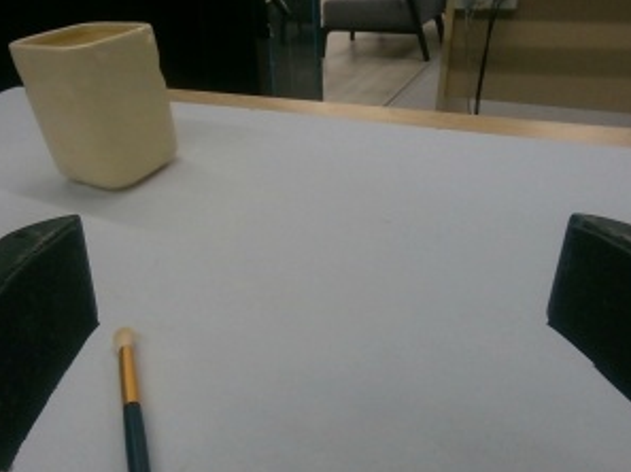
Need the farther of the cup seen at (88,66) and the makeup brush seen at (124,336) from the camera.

cup

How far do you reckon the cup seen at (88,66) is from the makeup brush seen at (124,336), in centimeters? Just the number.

19.4

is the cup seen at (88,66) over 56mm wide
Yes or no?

yes

